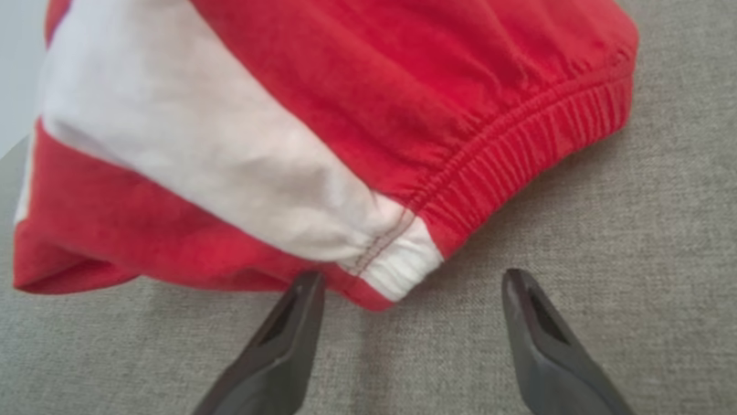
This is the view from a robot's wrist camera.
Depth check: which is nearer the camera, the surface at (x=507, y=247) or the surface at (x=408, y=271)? The surface at (x=408, y=271)
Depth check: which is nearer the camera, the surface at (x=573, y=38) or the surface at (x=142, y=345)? The surface at (x=573, y=38)
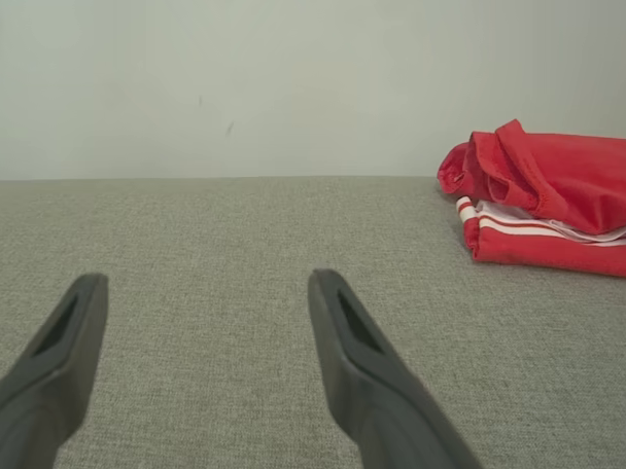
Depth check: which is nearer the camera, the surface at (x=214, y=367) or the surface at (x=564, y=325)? The surface at (x=214, y=367)
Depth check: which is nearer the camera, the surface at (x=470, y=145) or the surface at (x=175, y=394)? The surface at (x=175, y=394)
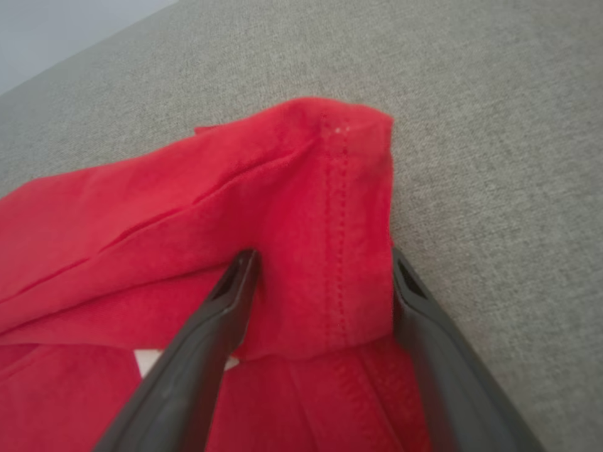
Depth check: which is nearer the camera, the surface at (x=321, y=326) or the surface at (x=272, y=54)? The surface at (x=321, y=326)
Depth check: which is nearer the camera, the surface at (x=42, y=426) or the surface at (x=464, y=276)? The surface at (x=464, y=276)
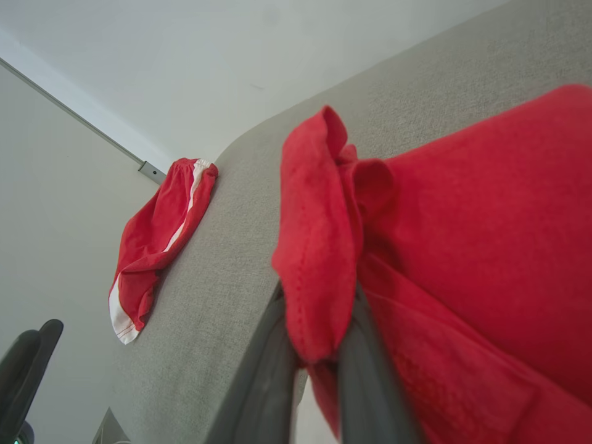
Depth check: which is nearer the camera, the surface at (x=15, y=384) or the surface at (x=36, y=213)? The surface at (x=15, y=384)
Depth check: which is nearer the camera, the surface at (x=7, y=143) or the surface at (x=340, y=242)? The surface at (x=340, y=242)
